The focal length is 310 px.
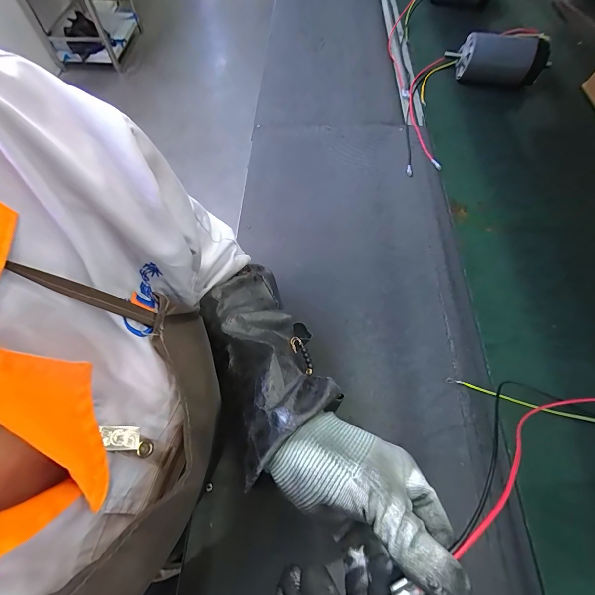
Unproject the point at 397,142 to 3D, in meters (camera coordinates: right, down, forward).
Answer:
(0.190, -0.295, 0.583)

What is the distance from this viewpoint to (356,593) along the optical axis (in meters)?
0.196

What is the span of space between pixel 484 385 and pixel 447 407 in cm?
5.5

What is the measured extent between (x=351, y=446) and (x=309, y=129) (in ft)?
2.004

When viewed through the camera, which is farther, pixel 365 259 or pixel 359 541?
pixel 365 259

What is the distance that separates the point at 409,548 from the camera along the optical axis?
175mm

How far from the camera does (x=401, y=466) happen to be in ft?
0.664

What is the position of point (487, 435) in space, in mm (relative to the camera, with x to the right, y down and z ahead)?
(217, 157, 350)

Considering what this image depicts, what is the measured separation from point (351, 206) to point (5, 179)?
18.01 inches

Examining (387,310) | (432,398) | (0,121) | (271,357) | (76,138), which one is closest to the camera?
(0,121)

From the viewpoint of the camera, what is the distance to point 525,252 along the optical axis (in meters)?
0.480

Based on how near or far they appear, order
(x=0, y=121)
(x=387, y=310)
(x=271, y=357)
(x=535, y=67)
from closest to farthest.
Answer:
(x=0, y=121) → (x=271, y=357) → (x=387, y=310) → (x=535, y=67)

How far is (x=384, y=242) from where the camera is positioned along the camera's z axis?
480 mm

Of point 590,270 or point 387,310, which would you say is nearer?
point 387,310

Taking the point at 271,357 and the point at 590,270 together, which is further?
the point at 590,270

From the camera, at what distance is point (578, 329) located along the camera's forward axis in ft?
1.366

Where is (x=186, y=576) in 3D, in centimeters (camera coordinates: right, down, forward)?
(-10.5, 26.4, 29.0)

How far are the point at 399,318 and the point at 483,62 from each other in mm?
691

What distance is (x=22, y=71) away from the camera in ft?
0.477

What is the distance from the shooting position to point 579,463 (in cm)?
34.1

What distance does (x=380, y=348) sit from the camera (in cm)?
39.9

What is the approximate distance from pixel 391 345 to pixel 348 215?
0.233 meters

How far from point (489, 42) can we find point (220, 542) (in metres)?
1.033
